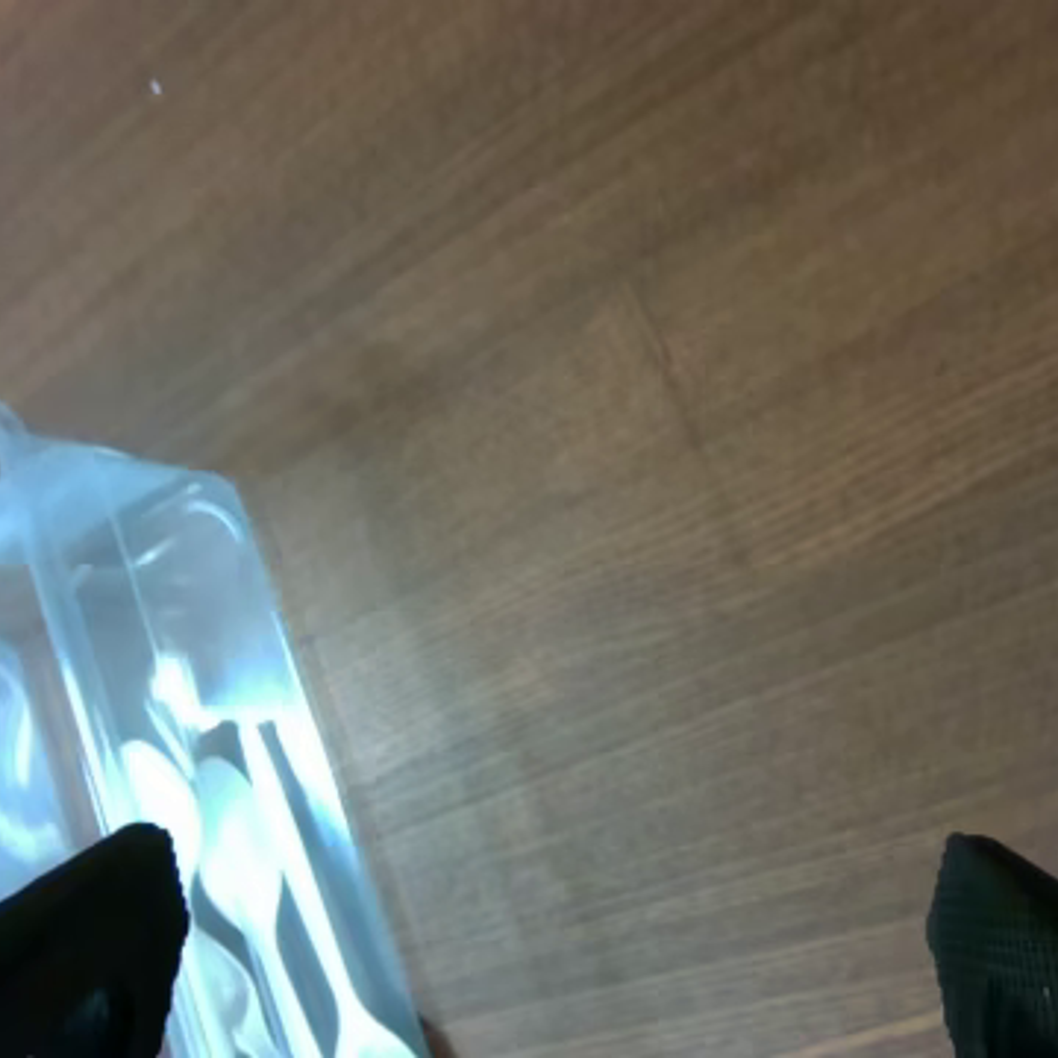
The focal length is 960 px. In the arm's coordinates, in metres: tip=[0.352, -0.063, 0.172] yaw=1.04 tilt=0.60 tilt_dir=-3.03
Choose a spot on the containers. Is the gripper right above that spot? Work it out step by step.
Containers: pixel (69, 739)
Where the gripper would land: (810, 680)
Offset right in the image: about -0.290 m
Offset up in the image: about -0.040 m
Image right, in the arm's axes = (cos(yaw), sin(yaw)) = (cos(1.04), sin(1.04)) = (0.506, 0.862)
Image up, in the arm's axes = (-sin(yaw), cos(yaw)) = (-0.862, 0.506)
Move = offset right * image right + offset up * image up = -0.290 * (0.506, 0.862) + (-0.040) * (-0.862, 0.506) = (-0.112, -0.270) m
Goal = tip + move = (0.352, -0.063) + (-0.112, -0.270) = (0.240, -0.333) m
Length of the move = sqrt((-0.112)^2 + (-0.270)^2) = 0.292 m
Lined up (within 0.02 m)? 0.292 >= 0.02, so no
